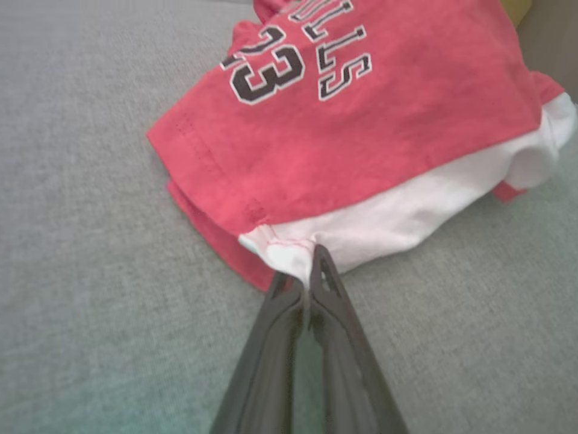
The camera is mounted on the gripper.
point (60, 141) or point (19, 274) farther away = point (60, 141)
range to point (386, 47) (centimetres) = 12.2
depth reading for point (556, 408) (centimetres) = 10.7
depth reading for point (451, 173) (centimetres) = 12.5
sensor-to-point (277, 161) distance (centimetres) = 12.1
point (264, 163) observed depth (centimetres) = 12.0
